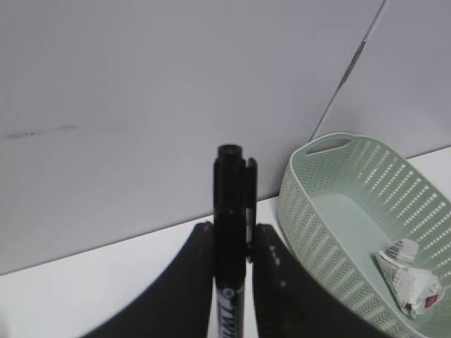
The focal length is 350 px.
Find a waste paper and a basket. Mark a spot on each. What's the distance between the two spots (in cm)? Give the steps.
Waste paper: pixel (409, 282), depth ~ 35.1 cm
Basket: pixel (317, 212), depth ~ 31.1 cm
Gap across the image ~ 12.7 cm
Depth gap = 35.1 - 31.1 = 4.0 cm
Distance = sqrt(gap across the image**2 + depth gap**2) = sqrt(12.7**2 + 4.0**2) = 13.3 cm
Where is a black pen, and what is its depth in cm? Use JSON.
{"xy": [230, 212], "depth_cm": 10.3}
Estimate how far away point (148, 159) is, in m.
0.28
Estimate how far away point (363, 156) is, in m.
0.42
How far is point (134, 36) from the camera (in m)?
0.20
